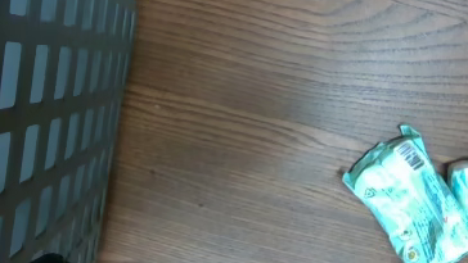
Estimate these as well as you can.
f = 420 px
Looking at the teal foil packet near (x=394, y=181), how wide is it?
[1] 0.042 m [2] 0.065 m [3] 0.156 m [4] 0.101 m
[2]
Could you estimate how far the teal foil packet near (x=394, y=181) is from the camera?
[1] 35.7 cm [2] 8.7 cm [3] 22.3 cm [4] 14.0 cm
[1]
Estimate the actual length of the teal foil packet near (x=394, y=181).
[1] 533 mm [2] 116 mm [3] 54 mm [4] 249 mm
[2]
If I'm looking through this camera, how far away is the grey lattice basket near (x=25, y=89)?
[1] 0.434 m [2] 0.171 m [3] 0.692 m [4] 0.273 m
[2]
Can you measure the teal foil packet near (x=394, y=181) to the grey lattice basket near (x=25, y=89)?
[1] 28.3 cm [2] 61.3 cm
[1]
